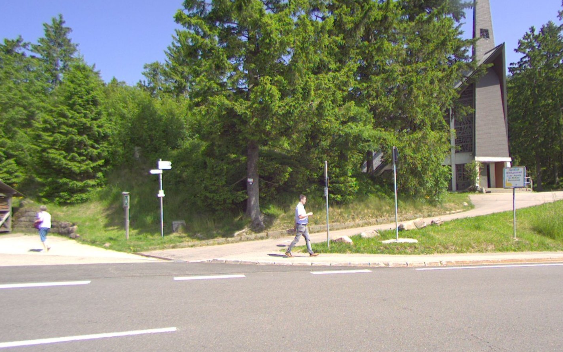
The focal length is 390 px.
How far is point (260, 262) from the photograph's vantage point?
1016cm

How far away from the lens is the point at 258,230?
55.2 ft

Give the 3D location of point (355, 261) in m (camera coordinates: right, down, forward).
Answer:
(1.94, 2.13, 9.94)

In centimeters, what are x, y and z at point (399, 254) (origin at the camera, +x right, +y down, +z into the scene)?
(353, 224, 1136)

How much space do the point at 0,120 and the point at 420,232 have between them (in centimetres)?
2609

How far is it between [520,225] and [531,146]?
39067 millimetres

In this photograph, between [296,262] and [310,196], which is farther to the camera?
[310,196]

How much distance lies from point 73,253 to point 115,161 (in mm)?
11488

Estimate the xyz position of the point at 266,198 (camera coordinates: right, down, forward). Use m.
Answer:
(-0.70, 1.04, 19.30)

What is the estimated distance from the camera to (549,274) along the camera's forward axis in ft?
27.5

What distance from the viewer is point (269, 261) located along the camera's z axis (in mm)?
10252

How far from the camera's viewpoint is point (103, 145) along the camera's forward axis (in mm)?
24966

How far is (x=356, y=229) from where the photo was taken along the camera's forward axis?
16466 mm

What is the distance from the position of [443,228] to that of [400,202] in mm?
6033

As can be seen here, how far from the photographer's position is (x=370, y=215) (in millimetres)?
19365

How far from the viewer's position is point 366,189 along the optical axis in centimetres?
2112

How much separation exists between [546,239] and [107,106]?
25325mm

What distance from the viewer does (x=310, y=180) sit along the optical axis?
20.2 metres

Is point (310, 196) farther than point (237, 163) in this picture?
No

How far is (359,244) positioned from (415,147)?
34.2 feet

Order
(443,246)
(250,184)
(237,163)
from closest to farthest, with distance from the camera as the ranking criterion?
1. (443,246)
2. (250,184)
3. (237,163)

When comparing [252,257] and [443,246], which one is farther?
[443,246]

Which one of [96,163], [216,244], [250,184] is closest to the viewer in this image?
[216,244]
